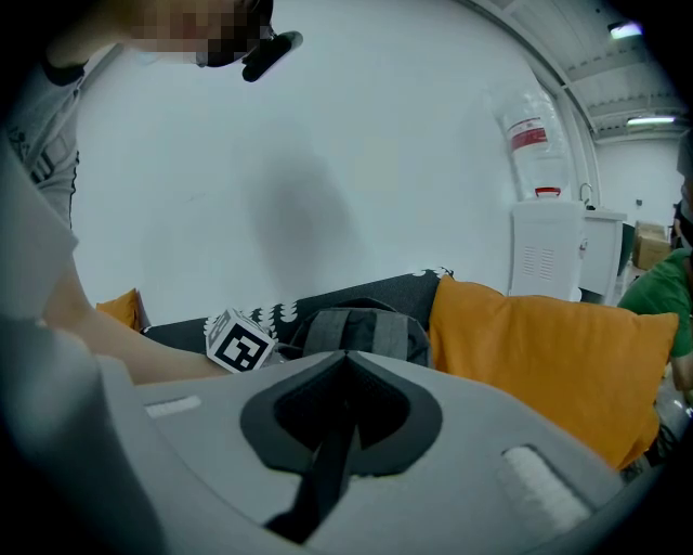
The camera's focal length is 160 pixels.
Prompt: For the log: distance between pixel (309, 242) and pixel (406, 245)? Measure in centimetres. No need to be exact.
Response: 28

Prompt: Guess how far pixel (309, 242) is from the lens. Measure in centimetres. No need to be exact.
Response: 43

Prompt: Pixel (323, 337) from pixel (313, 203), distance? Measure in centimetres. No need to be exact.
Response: 33

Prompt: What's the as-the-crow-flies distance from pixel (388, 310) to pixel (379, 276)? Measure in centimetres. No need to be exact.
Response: 13

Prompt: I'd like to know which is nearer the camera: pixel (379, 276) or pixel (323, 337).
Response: pixel (323, 337)

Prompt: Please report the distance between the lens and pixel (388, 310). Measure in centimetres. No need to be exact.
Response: 37

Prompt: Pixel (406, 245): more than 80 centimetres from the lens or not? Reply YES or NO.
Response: NO.

